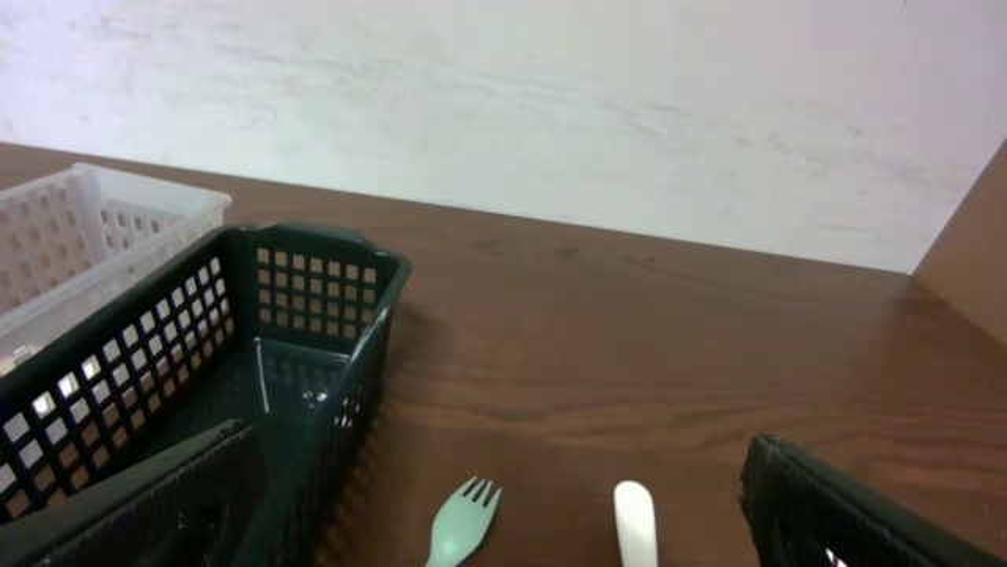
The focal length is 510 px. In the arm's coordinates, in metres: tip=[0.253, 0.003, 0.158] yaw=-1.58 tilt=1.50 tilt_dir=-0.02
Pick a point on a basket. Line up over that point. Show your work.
Basket: pixel (243, 337)
Where the gripper would land: below the picture
Gap right in the picture ≈ -0.166 m
Gap up in the picture ≈ 0.223 m
Picture right, in the arm's axes = (cos(yaw), sin(yaw)) = (cos(-1.58), sin(-1.58)) = (-0.009, -1.000)
Picture up, in the arm's axes = (-sin(yaw), cos(yaw)) = (1.000, -0.009)
Move = gap right * picture right + gap up * picture up = -0.166 * (-0.009, -1.000) + 0.223 * (1.000, -0.009) = (0.224, 0.164) m
New position = tip + move = (0.253, 0.003) + (0.224, 0.164) = (0.477, 0.167) m
Distance to move = sqrt(0.224^2 + 0.164^2) = 0.278 m
Lined up before moving (within 0.02 m)? 0.278 >= 0.02, so no
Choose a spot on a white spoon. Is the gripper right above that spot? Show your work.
White spoon: pixel (634, 503)
Where the gripper would land: below the picture
Gap right in the picture ≈ 0.092 m
Gap up in the picture ≈ 0.126 m
Picture right, in the arm's axes = (cos(yaw), sin(yaw)) = (cos(-1.58), sin(-1.58)) = (-0.009, -1.000)
Picture up, in the arm's axes = (-sin(yaw), cos(yaw)) = (1.000, -0.009)
Move = gap right * picture right + gap up * picture up = 0.092 * (-0.009, -1.000) + 0.126 * (1.000, -0.009) = (0.125, -0.093) m
New position = tip + move = (0.253, 0.003) + (0.125, -0.093) = (0.378, -0.090) m
Distance to move = sqrt(0.125^2 + (-0.093)^2) = 0.156 m
Lined up (within 0.02 m)? 0.156 >= 0.02, so no
